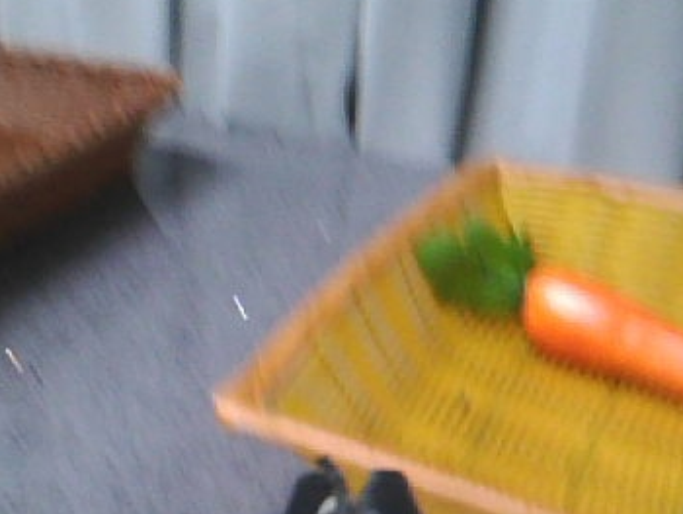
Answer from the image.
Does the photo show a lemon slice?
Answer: Nope
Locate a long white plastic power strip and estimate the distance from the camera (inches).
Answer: Can't see any long white plastic power strip
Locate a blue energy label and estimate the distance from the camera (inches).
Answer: Can't see any blue energy label
